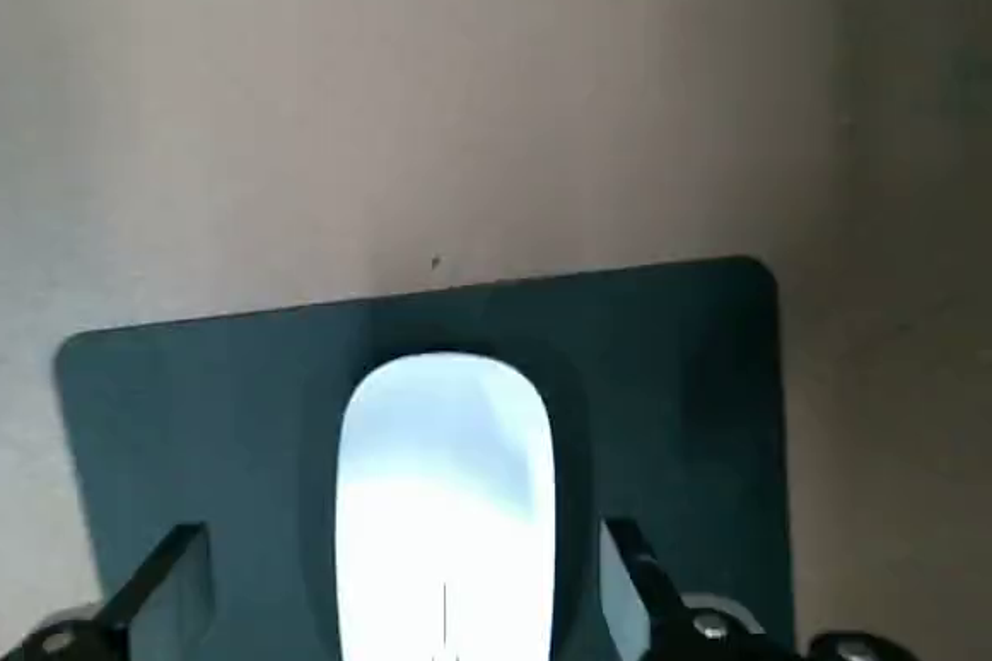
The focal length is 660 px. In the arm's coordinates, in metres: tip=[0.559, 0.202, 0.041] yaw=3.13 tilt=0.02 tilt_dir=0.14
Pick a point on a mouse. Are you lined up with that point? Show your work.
Mouse: pixel (443, 467)
Where the gripper would land: (417, 493)
Offset right in the picture: about 0.007 m
Offset up in the picture: about 0.007 m
Picture right, in the arm's axes = (cos(yaw), sin(yaw)) = (cos(3.13), sin(3.13)) = (-1.000, 0.012)
Picture up, in the arm's axes = (-sin(yaw), cos(yaw)) = (-0.012, -1.000)
Move = offset right * picture right + offset up * picture up = 0.007 * (-1.000, 0.012) + 0.007 * (-0.012, -1.000) = (-0.007, -0.007) m
Goal = tip + move = (0.559, 0.202) + (-0.007, -0.007) = (0.552, 0.195) m
Distance to move = sqrt((-0.007)^2 + (-0.007)^2) = 0.010 m
Lined up (within 0.02 m)? 0.010 < 0.02, so yes
